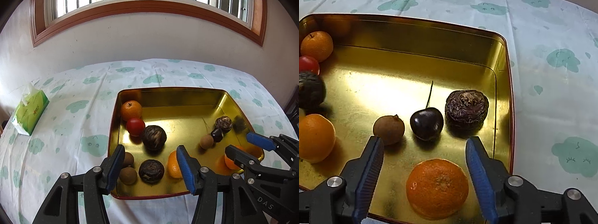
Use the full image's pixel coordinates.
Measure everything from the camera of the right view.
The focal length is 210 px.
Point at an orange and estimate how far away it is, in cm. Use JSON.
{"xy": [436, 188], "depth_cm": 11.8}
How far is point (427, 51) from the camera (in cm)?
23.2
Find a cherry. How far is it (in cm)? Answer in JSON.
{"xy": [426, 123], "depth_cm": 16.2}
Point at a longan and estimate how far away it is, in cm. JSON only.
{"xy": [388, 129], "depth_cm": 15.8}
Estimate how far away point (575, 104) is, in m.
0.197
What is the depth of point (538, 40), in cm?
26.8
